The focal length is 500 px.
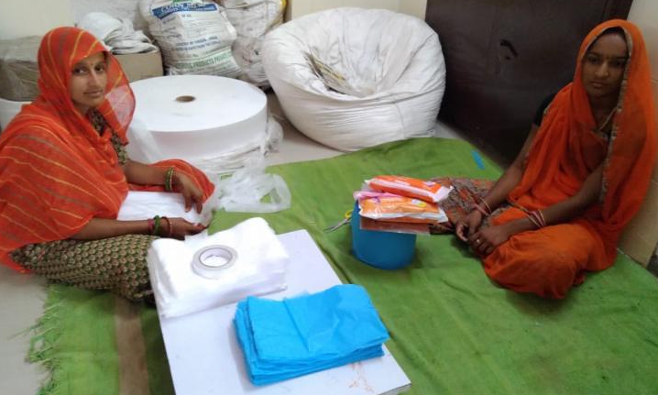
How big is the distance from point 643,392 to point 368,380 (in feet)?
2.74

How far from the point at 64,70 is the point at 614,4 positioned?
71.2 inches

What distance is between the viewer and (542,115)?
1880mm

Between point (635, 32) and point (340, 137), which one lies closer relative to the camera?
point (635, 32)

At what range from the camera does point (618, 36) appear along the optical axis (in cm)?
149

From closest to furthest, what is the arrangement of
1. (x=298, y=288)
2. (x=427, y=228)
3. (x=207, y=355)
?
(x=207, y=355) < (x=298, y=288) < (x=427, y=228)

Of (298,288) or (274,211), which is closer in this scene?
(298,288)

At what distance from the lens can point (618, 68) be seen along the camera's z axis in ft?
4.98

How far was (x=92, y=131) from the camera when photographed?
1514 millimetres

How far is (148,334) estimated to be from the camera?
1.42 metres

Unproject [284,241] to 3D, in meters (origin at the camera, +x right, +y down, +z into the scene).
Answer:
(-0.13, 0.13, 1.44)

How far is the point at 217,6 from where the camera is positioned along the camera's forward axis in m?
2.92

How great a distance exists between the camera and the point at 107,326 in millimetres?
1440

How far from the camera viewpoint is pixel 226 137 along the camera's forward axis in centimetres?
223

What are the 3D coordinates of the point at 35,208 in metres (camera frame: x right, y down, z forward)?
(-0.84, 0.03, 1.43)

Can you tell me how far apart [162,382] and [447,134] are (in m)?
2.09

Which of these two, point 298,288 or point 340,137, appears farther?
point 340,137

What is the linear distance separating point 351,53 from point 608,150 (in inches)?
66.9

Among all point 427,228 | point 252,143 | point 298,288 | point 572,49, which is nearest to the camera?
point 298,288

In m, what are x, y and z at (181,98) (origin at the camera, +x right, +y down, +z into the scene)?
(-0.71, -0.48, 2.39)

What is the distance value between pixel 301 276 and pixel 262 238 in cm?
14

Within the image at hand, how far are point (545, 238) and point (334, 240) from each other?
2.39 ft

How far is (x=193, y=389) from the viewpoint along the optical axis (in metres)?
1.00
